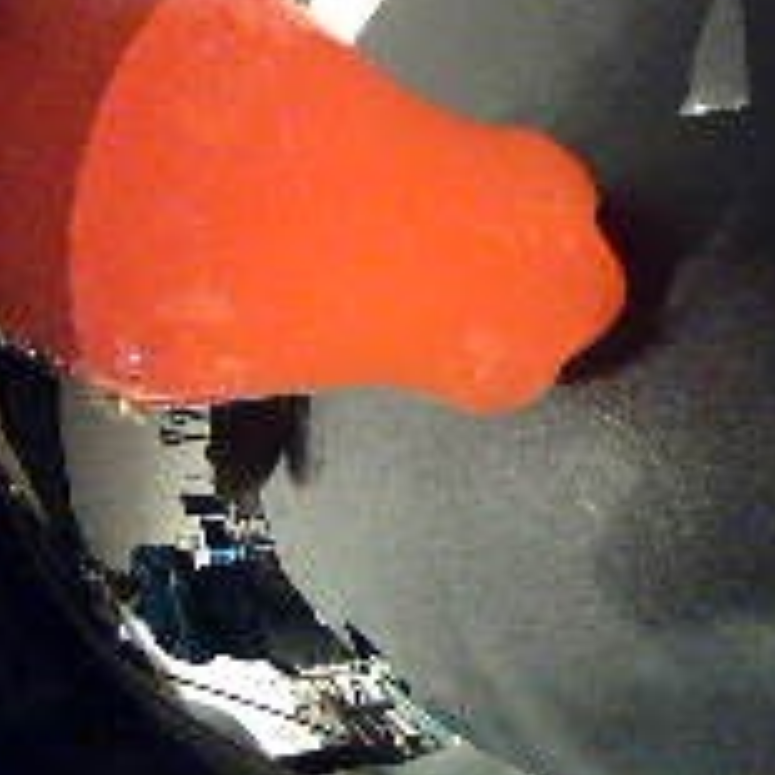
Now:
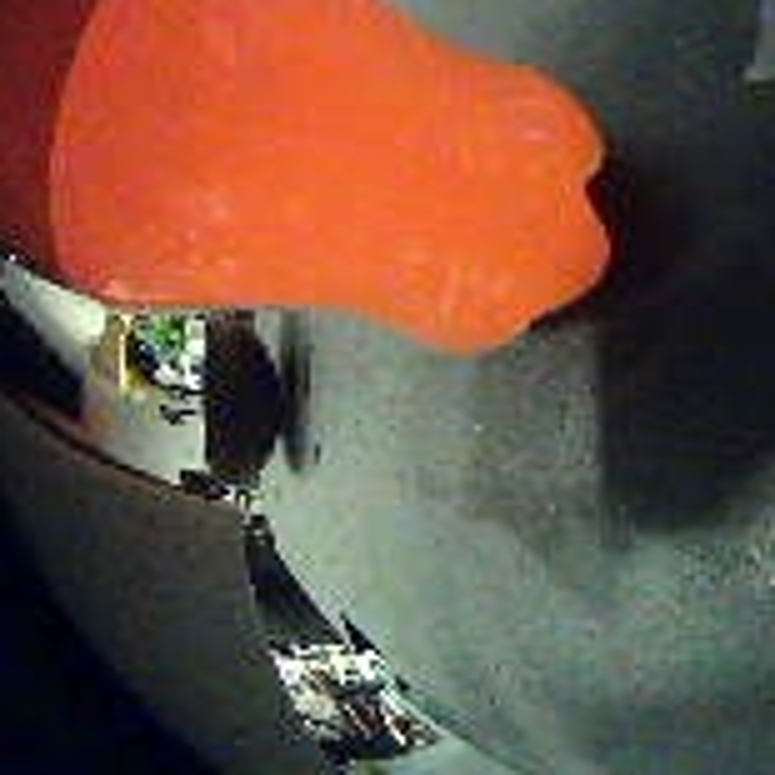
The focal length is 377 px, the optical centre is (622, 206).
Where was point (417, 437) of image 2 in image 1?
[421, 461]
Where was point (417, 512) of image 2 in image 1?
[423, 534]
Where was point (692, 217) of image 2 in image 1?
[684, 243]
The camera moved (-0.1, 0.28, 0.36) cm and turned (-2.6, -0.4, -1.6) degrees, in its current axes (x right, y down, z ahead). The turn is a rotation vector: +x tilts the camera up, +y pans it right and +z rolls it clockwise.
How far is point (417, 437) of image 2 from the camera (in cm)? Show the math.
Same point in image 1: (421, 461)
Lens distortion: too large to triangulate
Estimated depth ≈ 12.6 cm
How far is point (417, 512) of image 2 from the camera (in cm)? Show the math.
Same point in image 1: (423, 534)
Lens distortion: too large to triangulate
Estimated depth ≈ 11.5 cm
